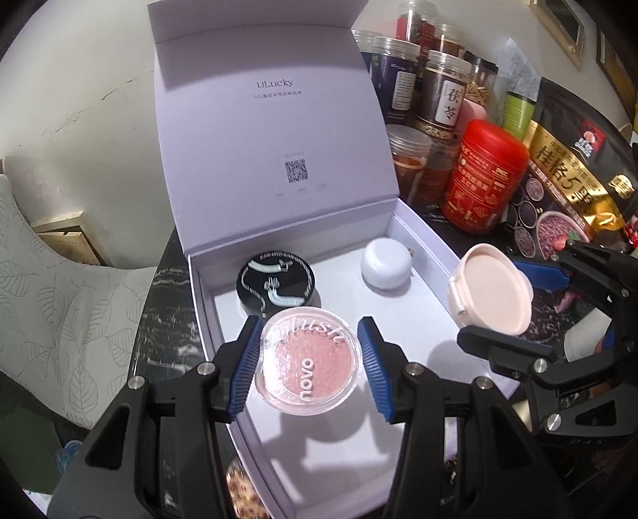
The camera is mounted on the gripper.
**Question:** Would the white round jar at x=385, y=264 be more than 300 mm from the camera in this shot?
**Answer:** no

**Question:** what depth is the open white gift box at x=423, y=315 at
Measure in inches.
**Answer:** 8.6 in

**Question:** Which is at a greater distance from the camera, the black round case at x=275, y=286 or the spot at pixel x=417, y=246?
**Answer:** the spot at pixel x=417, y=246

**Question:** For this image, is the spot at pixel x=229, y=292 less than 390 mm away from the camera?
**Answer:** yes

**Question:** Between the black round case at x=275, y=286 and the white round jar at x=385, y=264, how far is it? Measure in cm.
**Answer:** 9.9 cm

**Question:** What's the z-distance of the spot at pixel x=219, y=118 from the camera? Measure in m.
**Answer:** 0.174 m

